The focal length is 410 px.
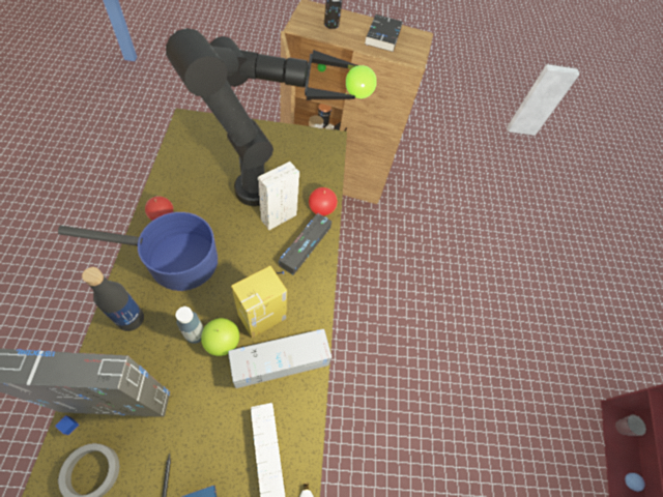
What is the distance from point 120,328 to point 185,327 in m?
0.188

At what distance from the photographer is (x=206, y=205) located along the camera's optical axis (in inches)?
44.28

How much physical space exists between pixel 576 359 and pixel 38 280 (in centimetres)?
263.1

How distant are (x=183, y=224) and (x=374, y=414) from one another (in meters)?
1.226

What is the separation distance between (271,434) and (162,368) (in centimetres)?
28.8

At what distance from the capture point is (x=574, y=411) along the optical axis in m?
1.884

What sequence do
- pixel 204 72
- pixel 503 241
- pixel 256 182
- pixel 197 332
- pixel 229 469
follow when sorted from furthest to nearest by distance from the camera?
pixel 503 241 → pixel 256 182 → pixel 197 332 → pixel 229 469 → pixel 204 72

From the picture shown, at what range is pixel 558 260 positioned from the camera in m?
2.309

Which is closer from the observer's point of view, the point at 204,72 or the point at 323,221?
the point at 204,72

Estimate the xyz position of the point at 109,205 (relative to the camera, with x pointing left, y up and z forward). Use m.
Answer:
(1.184, 0.229, 2.164)

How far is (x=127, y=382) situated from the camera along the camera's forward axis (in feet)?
2.093

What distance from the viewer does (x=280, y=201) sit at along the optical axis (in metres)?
1.031

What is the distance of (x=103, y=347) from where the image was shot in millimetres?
905

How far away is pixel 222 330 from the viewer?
2.879 ft

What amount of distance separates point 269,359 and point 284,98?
1270 millimetres

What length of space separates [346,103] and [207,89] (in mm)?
1163

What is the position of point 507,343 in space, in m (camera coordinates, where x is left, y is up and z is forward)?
(-0.873, -0.471, 2.019)

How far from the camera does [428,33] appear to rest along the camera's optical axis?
1734 millimetres

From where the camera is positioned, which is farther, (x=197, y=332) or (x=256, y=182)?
(x=256, y=182)

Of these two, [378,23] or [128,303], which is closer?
[128,303]

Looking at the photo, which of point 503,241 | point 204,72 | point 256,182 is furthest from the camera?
point 503,241

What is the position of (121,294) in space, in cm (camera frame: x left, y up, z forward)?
(42.4, -9.3, 82.0)

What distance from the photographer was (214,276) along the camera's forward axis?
3.346ft
